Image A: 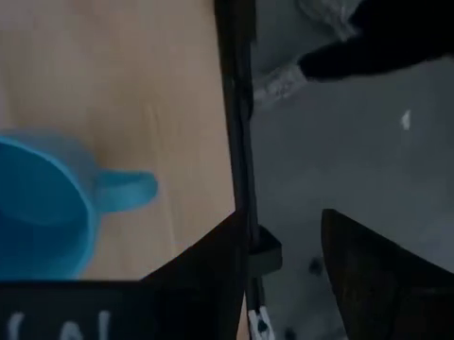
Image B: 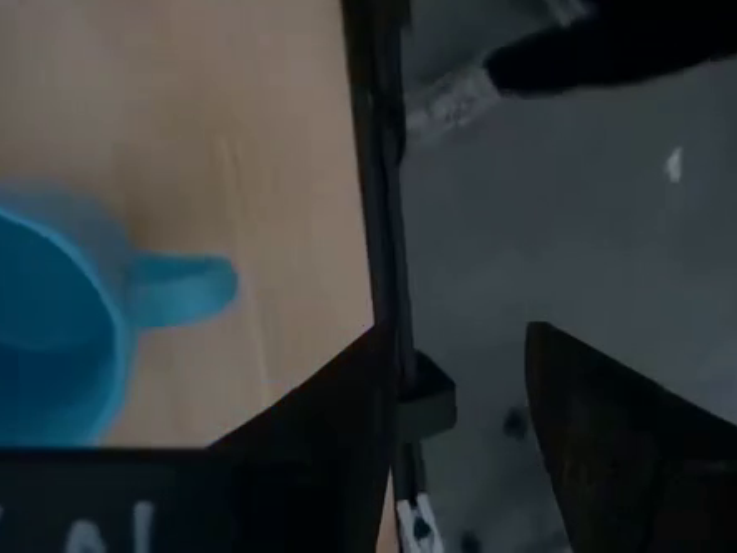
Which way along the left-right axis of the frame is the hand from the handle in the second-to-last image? Right
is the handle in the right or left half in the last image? Left
